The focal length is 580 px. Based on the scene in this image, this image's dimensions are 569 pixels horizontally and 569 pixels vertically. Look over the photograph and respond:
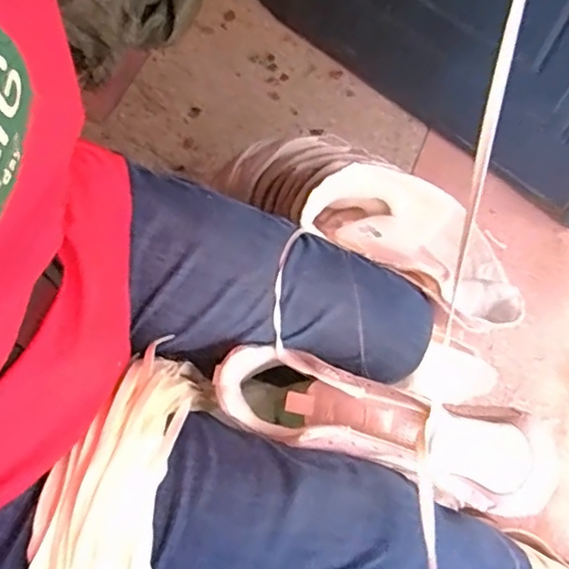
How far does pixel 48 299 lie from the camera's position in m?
0.32

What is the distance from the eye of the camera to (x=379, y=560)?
40.8cm

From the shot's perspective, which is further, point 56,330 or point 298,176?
point 298,176

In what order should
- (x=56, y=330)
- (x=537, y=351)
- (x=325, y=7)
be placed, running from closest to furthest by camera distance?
(x=56, y=330), (x=537, y=351), (x=325, y=7)

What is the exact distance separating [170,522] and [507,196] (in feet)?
2.58

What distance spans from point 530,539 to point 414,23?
0.73 meters

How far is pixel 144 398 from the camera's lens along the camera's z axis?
404 mm

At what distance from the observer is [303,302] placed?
1.477 feet

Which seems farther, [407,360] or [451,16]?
[451,16]

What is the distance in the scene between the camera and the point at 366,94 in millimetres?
1052

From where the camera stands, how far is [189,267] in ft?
1.47

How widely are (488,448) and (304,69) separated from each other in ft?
2.67

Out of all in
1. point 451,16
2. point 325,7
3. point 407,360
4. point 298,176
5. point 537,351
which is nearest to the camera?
point 407,360

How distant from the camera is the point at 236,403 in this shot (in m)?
0.47

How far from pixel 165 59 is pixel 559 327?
0.82 meters

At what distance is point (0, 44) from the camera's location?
195 mm

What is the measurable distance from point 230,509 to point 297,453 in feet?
0.21

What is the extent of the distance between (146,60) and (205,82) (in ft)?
0.39

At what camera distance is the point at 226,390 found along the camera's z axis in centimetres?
46.0

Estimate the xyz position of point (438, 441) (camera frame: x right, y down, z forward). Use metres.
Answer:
(0.112, 0.114, 0.440)

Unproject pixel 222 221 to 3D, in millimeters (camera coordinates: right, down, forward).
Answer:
(-50, -51, 463)

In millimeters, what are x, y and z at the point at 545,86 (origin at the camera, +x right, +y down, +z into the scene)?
(354, -269, 788)
